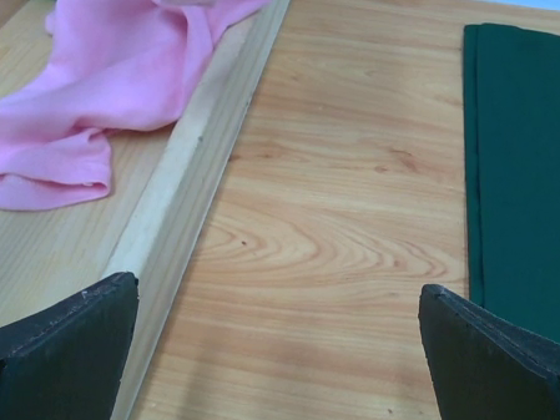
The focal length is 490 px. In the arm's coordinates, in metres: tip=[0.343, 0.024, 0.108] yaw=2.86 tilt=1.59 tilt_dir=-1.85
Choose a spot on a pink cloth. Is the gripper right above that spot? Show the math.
Pink cloth: pixel (131, 52)
Where the gripper would land: (272, 407)
Error right in the image ≈ -0.102 m
Error up in the image ≈ 0.219 m
Image right, in the arm's axes = (cos(yaw), sin(yaw)) = (cos(2.86), sin(2.86)) = (-0.961, 0.278)
Image up, in the arm's axes = (-sin(yaw), cos(yaw)) = (-0.278, -0.961)
Move = error right × image right + error up × image up = -0.102 × (-0.961, 0.278) + 0.219 × (-0.278, -0.961) = (0.037, -0.239) m
Goal = tip + move = (0.343, 0.024) + (0.037, -0.239) = (0.380, -0.215) m
Length of the move = √(0.037² + (-0.239)²) = 0.242 m
Lined up (within 0.02 m)? 0.242 ≥ 0.02, so no
